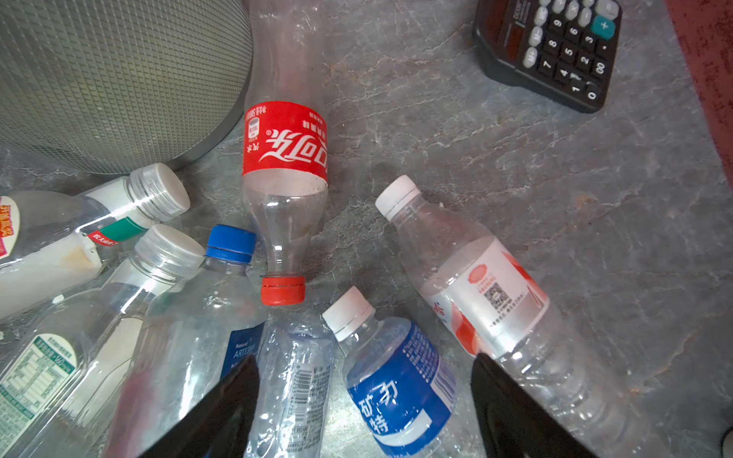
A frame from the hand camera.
camera-nearest of pixel (x=470, y=405) and the white-capped blue-label bottle near (x=396, y=388):
the white-capped blue-label bottle near (x=396, y=388)
estimated 3D distance, the white-capped blue-label bottle near (x=396, y=388) to pixel (x=470, y=405):
3.8 inches
pixel (x=147, y=214) / pixel (x=191, y=328) distance:
3.6 inches
